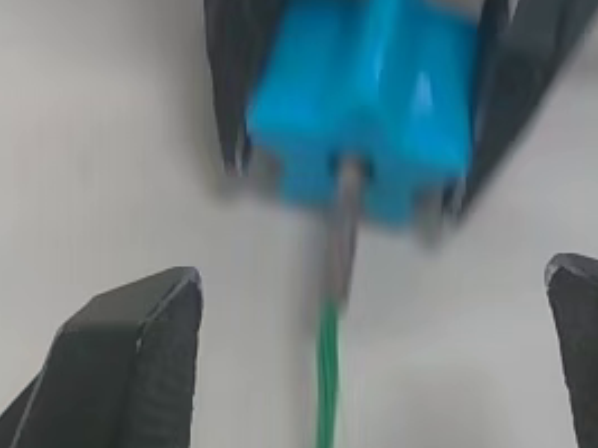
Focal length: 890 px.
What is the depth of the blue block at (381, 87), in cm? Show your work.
True span ≈ 3.0 cm
Edges: (269, 60), (469, 108)
Span in the image = √((469 - 269)² + (108 - 60)²) = 206 px
Distance = focal length × true span / span in the image = 890 × 3.0 / 206 = 13.0 cm
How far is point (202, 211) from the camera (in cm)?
14.0
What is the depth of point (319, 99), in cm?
12.5
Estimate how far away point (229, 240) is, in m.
0.138
